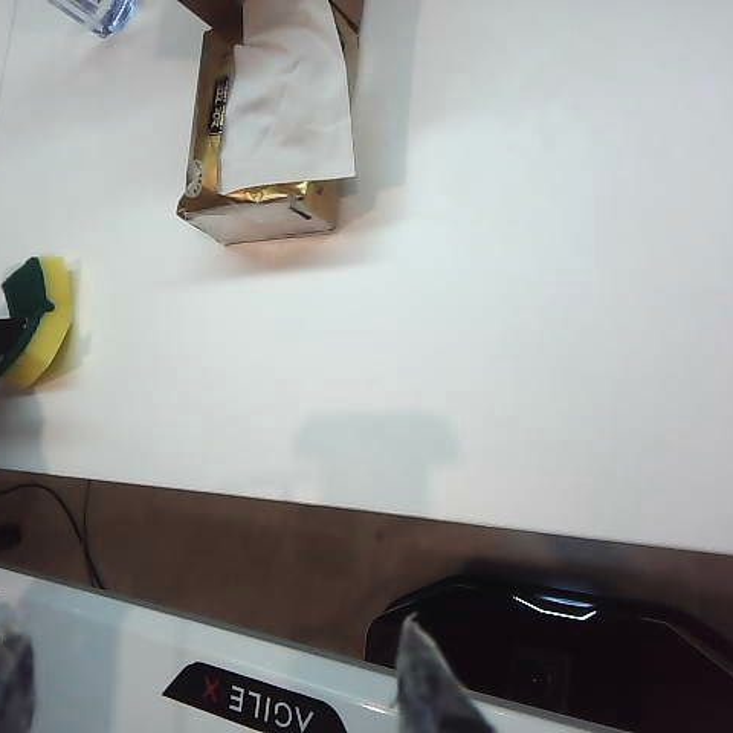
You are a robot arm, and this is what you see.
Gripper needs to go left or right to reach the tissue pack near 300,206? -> Right.
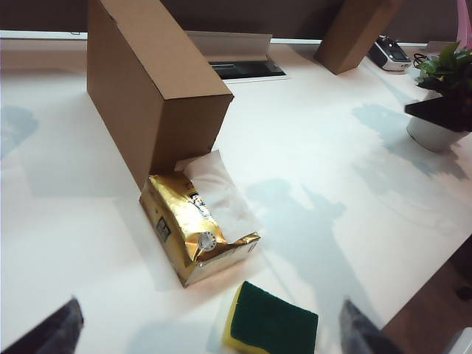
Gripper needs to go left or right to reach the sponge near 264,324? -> Right.
